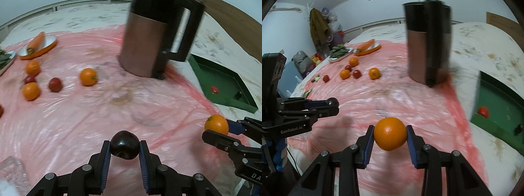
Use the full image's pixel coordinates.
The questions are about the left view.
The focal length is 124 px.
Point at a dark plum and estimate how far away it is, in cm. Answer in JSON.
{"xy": [124, 147], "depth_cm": 10.6}
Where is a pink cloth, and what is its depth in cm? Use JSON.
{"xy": [74, 121], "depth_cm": 20.0}
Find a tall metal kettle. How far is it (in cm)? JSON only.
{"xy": [151, 35], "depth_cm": 22.6}
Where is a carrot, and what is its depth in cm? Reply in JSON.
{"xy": [37, 43], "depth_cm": 31.5}
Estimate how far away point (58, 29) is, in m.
0.466
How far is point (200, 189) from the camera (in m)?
0.053
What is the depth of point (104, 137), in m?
0.189
